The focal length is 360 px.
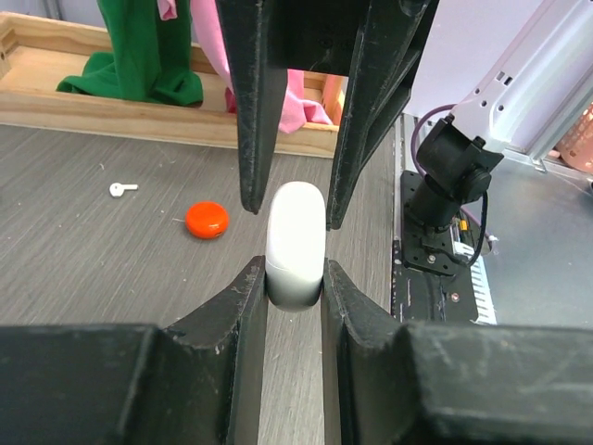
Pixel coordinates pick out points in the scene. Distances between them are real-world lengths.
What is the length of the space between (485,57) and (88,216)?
70.0cm

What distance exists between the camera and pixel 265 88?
127mm

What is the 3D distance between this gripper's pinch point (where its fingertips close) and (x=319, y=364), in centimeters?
23.3

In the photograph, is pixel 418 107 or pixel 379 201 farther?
pixel 418 107

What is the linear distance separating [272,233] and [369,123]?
0.162 feet

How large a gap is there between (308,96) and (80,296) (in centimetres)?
52.7

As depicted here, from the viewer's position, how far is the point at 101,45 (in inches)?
24.47

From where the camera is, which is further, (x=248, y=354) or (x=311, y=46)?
(x=311, y=46)

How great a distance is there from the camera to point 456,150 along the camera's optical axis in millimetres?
414

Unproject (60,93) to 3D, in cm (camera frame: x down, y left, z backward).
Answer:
(-17.0, 30.8, -46.8)

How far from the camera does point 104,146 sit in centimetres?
49.3

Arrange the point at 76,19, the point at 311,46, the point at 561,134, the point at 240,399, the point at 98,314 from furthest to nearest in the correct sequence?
the point at 76,19 → the point at 561,134 → the point at 98,314 → the point at 311,46 → the point at 240,399

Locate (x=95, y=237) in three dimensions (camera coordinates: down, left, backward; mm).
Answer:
(15, 219, -392)

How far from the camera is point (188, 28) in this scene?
0.55m

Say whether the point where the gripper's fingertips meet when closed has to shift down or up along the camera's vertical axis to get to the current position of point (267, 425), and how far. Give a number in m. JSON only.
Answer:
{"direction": "down", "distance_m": 0.153}

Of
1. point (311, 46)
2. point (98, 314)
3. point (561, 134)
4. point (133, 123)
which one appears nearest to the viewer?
point (311, 46)

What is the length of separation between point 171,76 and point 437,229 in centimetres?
47.4

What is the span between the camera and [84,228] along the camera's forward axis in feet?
1.30

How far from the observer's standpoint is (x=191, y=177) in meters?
0.49

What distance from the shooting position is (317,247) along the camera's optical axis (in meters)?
0.12

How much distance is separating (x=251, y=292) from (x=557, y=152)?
34.52 inches

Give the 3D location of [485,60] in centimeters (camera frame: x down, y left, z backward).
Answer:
(-30.1, -35.0, -66.3)

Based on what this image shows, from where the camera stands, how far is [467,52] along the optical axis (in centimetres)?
65.9

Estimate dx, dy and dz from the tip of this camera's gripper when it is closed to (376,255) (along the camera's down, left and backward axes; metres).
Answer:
(0.024, -0.104, -0.313)

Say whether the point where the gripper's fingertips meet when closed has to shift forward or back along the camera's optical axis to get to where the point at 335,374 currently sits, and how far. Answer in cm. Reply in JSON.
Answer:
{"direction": "back", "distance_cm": 6.7}

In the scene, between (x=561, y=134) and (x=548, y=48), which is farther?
(x=561, y=134)

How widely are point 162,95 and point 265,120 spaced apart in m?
0.50
